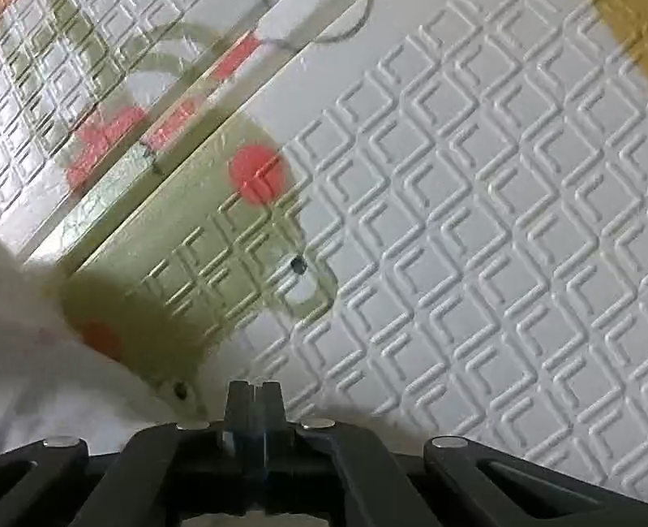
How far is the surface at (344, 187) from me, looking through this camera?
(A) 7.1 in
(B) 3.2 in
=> A
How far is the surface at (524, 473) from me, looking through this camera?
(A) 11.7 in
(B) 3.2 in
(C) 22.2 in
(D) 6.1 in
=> B
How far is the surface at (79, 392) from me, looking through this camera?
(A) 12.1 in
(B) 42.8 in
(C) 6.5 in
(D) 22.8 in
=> C
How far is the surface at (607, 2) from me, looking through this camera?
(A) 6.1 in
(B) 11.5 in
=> A
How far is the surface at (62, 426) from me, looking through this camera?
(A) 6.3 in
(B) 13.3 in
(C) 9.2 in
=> A
